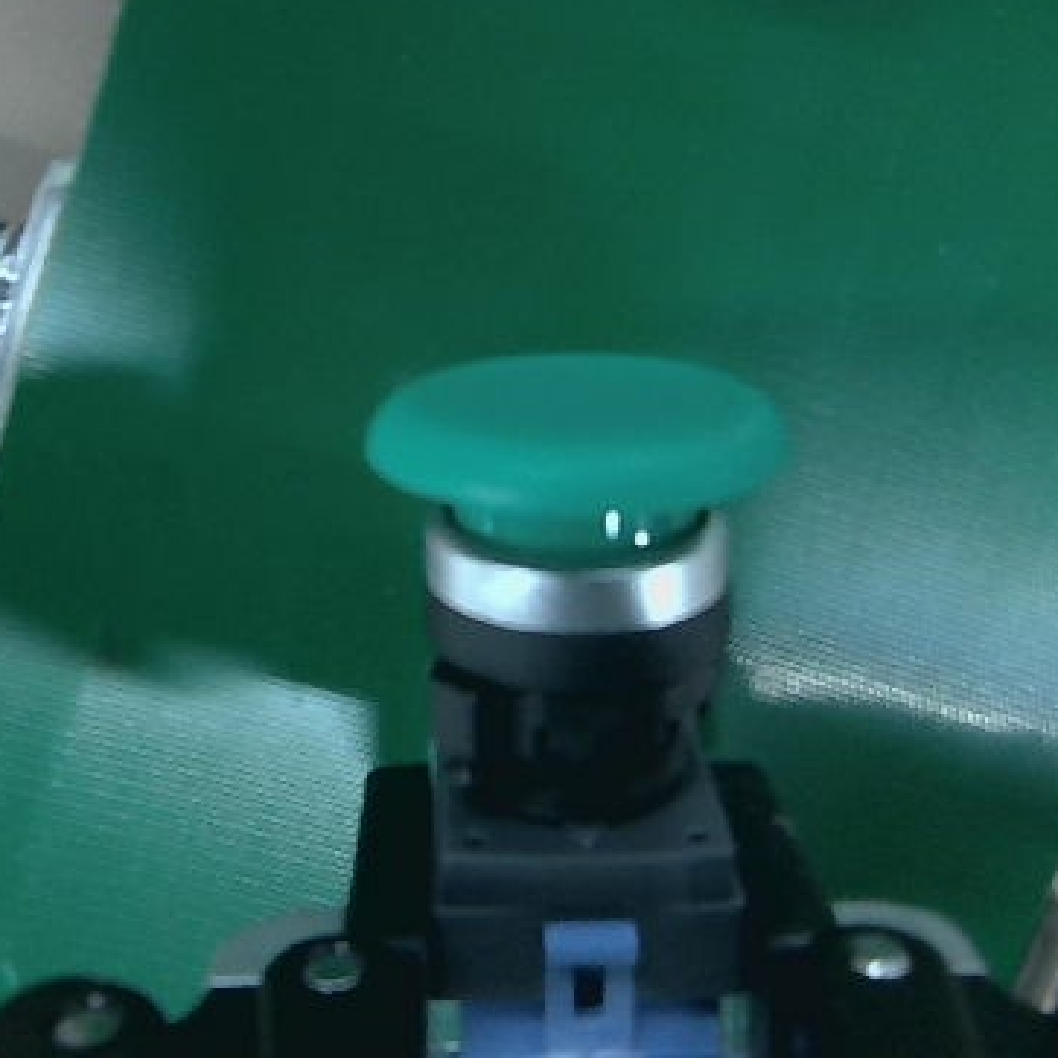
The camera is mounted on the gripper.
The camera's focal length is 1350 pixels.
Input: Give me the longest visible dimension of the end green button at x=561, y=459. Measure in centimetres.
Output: 4.0 centimetres, roughly.
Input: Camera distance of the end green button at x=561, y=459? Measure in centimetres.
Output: Maybe 12.3 centimetres.
